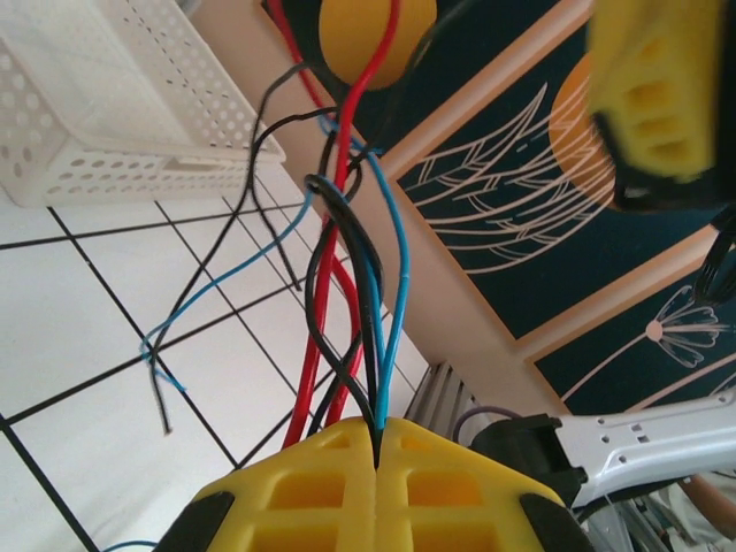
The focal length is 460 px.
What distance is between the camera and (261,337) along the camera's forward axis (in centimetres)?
41.5

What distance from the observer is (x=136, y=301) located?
0.330m

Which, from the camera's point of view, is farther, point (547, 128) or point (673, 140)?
point (547, 128)

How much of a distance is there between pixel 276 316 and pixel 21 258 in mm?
220

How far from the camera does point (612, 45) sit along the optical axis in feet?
0.373

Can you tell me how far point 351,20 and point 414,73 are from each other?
0.125m

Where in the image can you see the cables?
(346, 230)

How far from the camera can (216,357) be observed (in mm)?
361

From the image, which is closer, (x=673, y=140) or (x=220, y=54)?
(x=673, y=140)

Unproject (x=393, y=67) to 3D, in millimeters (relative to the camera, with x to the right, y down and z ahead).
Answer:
(41, -310, 665)

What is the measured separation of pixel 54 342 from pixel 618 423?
426mm

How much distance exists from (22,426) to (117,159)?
0.172 m

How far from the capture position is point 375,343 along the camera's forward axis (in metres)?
0.094

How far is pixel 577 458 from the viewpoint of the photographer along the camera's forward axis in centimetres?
36.4

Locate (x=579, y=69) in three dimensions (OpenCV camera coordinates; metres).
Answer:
(0.281, -0.275, 0.594)

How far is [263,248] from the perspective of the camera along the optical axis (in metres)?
0.508

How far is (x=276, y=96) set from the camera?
724mm

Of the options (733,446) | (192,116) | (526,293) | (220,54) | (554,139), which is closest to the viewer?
(733,446)
